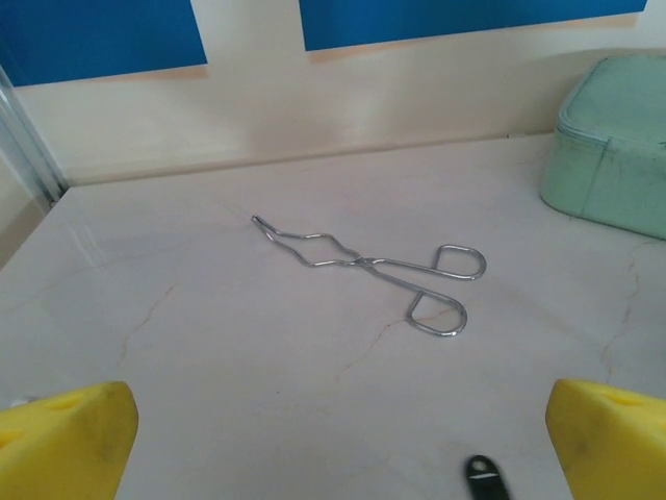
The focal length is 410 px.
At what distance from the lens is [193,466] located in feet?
0.858

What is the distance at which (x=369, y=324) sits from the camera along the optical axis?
335mm

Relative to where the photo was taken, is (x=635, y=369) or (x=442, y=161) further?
(x=442, y=161)

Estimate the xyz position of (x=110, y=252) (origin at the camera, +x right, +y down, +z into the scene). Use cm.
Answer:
(-24.3, 0.3, 44.4)

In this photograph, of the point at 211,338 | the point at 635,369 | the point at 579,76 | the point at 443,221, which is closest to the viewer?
the point at 635,369

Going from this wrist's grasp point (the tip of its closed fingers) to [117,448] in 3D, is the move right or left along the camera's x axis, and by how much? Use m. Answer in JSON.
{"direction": "left", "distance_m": 0.049}

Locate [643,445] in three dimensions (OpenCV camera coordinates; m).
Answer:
(0.050, 0.032, 0.066)

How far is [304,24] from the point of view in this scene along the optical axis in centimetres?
48.7

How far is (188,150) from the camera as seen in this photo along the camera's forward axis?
58.4 cm

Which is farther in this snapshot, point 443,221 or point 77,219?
point 77,219

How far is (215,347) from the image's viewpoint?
332 millimetres

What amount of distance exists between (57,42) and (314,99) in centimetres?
31.6

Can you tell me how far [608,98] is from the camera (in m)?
0.403

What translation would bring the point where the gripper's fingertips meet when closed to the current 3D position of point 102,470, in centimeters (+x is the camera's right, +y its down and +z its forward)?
(-4.9, 1.1, -1.0)

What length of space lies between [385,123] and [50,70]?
43.5 cm

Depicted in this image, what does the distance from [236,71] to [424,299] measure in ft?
1.233

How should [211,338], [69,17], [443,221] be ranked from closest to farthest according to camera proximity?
[211,338] < [443,221] < [69,17]

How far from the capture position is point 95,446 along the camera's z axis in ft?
0.266

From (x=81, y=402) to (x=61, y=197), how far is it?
2.075 feet

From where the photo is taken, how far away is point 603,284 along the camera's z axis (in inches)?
13.45

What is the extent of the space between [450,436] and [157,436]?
19.6 cm

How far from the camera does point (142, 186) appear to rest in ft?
1.803

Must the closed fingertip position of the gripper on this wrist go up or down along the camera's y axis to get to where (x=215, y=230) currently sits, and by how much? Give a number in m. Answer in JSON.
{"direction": "up", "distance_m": 0.056}

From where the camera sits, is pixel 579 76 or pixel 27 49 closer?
pixel 27 49

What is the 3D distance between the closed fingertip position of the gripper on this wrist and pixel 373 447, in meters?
0.191

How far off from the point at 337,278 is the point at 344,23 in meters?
0.318

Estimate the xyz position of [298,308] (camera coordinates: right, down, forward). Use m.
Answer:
(-0.031, 0.051, 0.355)
